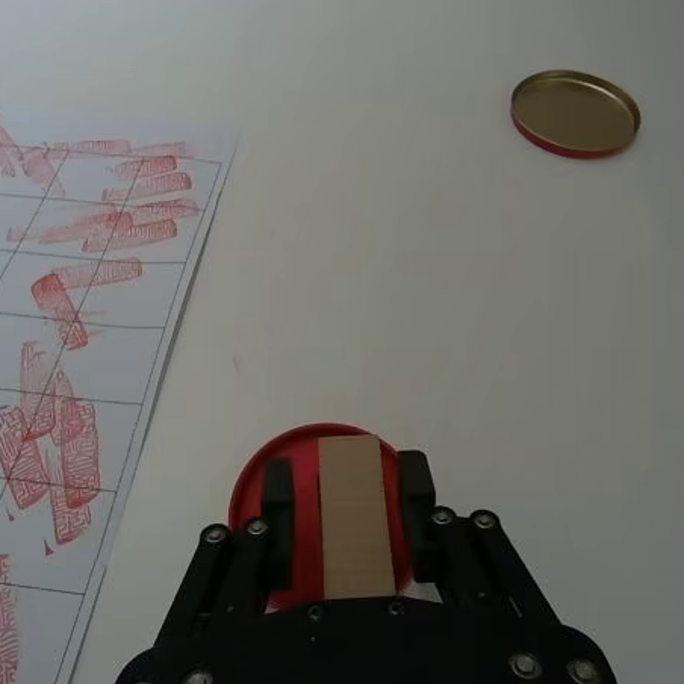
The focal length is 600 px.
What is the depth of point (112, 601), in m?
0.182
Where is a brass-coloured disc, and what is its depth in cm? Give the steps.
Location: (575, 114)
Edges: (511, 98), (636, 129)
Size in the image = sqrt((636 - 511)^2 + (129 - 98)^2) = 129 px
True size ≈ 6.3 cm
Distance = focal length * true size / size in the image = 600 * 6.3 / 129 = 29.3 cm
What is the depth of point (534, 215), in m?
0.270
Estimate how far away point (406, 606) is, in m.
0.115
